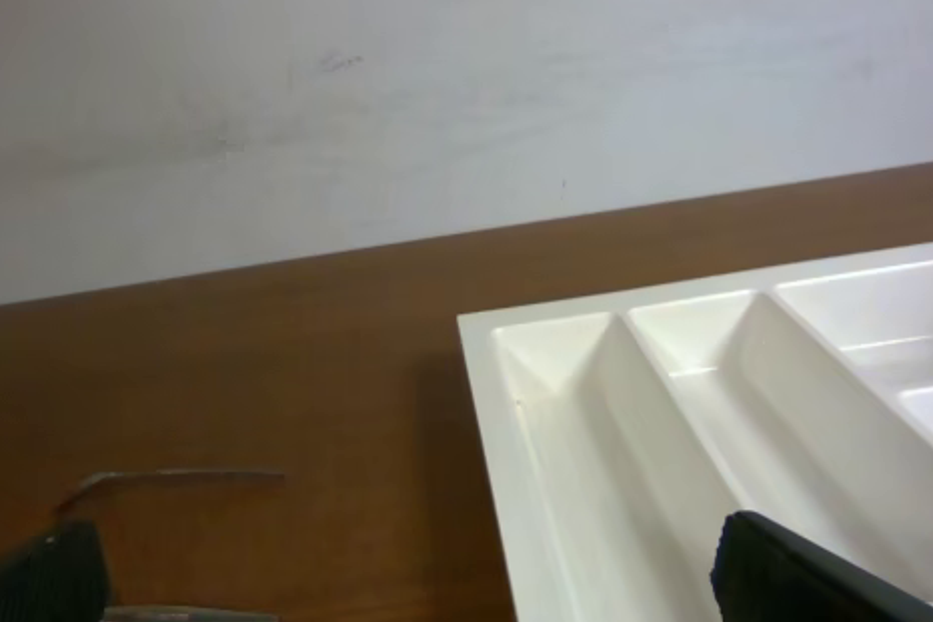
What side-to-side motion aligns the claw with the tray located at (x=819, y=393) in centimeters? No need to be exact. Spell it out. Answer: right by twenty centimetres
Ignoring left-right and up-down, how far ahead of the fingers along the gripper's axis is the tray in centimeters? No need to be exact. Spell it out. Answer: twenty centimetres
